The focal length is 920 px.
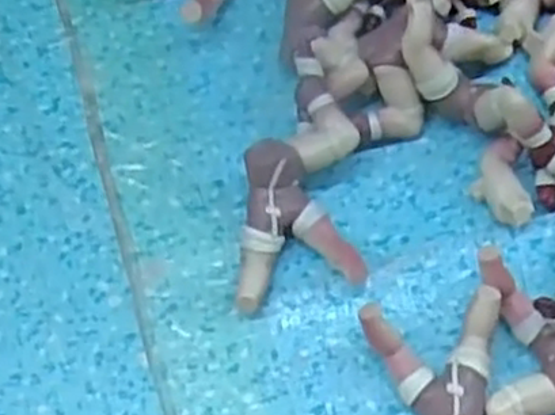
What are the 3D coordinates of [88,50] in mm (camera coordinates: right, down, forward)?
(-47, -39, 232)

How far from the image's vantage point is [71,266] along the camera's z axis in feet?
0.689

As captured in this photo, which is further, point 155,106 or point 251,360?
point 155,106

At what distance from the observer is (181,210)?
21.5cm

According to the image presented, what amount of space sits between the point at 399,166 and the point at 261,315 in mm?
49

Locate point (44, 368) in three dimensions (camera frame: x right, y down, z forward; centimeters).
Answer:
(-5.1, 3.5, 20.1)

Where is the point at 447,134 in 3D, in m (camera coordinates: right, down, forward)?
(0.040, -0.017, 0.219)

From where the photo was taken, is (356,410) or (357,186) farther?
(357,186)

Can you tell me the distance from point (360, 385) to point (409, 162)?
0.055 metres

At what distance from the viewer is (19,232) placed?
0.700 ft

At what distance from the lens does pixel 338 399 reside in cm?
19.6

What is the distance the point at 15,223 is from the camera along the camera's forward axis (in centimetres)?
21.5

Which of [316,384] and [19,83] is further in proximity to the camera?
[19,83]

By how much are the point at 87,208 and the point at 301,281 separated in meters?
0.053

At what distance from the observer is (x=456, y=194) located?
0.213 metres

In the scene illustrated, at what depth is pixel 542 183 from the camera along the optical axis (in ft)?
0.674

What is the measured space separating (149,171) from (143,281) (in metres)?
0.028

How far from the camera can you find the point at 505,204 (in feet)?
0.659

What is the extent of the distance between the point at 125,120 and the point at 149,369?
62mm

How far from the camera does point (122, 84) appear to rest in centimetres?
22.8

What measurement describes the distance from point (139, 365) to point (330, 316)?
43 millimetres
